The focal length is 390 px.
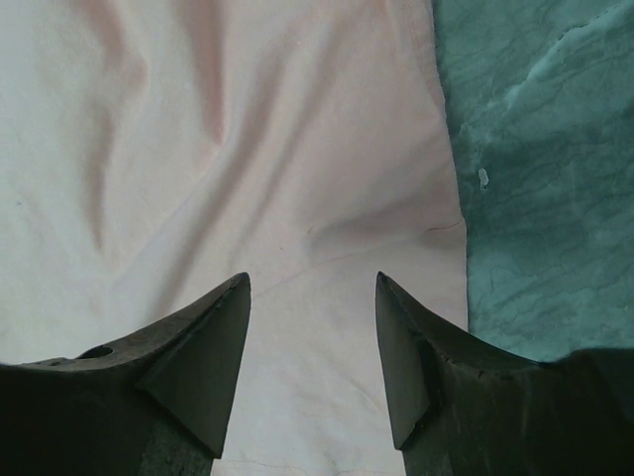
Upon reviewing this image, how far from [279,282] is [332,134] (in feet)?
0.259

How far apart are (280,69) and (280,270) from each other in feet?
0.305

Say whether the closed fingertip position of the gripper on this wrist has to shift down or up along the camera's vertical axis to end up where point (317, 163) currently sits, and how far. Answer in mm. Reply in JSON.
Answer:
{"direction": "up", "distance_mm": 51}

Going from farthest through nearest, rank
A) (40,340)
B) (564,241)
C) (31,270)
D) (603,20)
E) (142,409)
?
(40,340), (31,270), (564,241), (603,20), (142,409)

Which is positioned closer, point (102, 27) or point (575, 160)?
point (575, 160)

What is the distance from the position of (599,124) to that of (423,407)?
0.127 m

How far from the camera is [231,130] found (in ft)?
0.578

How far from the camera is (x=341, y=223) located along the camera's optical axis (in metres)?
0.179

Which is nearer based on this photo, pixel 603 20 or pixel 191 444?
pixel 191 444

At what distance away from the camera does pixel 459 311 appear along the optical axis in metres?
0.180

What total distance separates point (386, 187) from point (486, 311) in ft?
0.240

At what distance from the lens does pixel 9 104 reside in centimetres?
20.2

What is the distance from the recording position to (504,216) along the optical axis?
0.160 m

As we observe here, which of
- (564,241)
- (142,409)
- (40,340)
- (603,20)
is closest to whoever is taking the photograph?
(142,409)

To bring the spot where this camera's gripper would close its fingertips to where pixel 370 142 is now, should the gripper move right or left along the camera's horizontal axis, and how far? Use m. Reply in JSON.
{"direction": "right", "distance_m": 0.024}

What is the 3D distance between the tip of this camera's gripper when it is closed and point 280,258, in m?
0.048

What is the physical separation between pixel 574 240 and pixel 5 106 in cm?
28.2

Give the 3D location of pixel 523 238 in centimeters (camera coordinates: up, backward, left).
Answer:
(-0.1, -16.1, -8.3)

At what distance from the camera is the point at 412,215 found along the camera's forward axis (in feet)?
0.556

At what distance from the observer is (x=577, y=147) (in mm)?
144

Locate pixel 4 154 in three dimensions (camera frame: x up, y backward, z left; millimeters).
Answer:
(46, -215, 179)

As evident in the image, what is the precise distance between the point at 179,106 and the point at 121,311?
13.3 centimetres

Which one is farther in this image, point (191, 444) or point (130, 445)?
point (191, 444)

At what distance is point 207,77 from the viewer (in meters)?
0.170

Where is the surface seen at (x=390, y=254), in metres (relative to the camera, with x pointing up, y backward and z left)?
(-0.008, -0.179, -0.030)

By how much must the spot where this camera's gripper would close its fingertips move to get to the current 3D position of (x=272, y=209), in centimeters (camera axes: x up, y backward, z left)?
(3.1, -3.6, 2.0)

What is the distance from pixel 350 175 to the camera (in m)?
0.170
